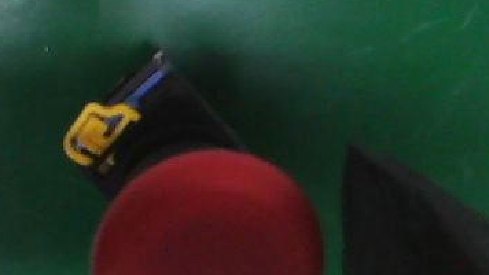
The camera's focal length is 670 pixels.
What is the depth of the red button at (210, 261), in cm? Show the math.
Physical span ≈ 4.0 cm
Edges: (94, 261), (322, 261)
Span in the image = 322 - 94 = 228 px
Depth = focal length × physical span / span in the image = 670 × 4.0 / 228 = 11.8 cm
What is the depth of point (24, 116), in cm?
17.5
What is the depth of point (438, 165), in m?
0.191
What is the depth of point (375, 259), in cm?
10.9
